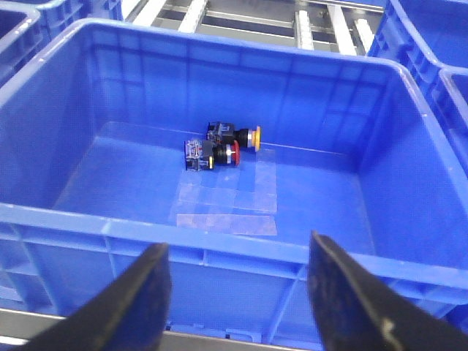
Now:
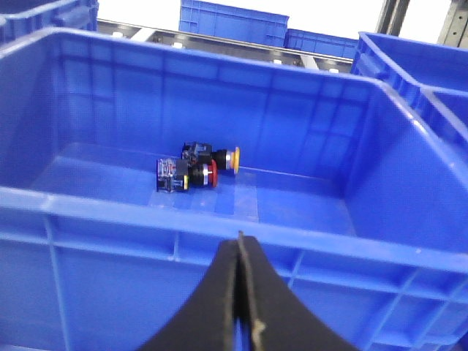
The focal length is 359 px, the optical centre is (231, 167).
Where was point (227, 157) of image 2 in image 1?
[249, 136]
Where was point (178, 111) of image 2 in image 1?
[202, 93]
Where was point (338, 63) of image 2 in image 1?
[367, 12]
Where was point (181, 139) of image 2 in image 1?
[206, 118]
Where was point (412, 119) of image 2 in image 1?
[424, 114]
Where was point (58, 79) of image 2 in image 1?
[91, 67]
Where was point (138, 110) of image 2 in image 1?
[166, 93]
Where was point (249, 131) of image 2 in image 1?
[270, 111]
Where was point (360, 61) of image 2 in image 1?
[387, 25]
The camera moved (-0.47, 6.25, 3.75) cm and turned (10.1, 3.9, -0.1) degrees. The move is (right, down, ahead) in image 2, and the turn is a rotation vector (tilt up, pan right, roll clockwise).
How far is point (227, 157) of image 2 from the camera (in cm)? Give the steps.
In image 1: (249, 136)
Lens distortion: small
Corrected for the turn = (249, 136) rotated by (-10.1, -3.9, 0.1) degrees = (224, 199)
Disparity in y = 199 - 157 = 42 px
Pixels from centre = 199 - 167 = 32 px
Depth = (focal length * move down - pixels from centre * move ahead) / disparity = (359 * 6.25 - 32 * 3.75) / 42 = (2243.75 - 120) / 42 = 2123.75 / 42 = 50.6 cm
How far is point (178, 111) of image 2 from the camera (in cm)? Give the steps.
In image 1: (202, 93)
Lens distortion: small
Corrected for the turn = (202, 93) rotated by (-10.1, -3.9, 0.1) degrees = (178, 157)
Disparity in y = 157 - 111 = 46 px
Pixels from centre = 157 - 167 = -10 px
Depth = (focal length * move down - pixels from centre * move ahead) / disparity = (359 * 6.25 - (-10) * 3.75) / 46 = (2243.75 - (-37.5)) / 46 = 2281.25 / 46 = 49.6 cm
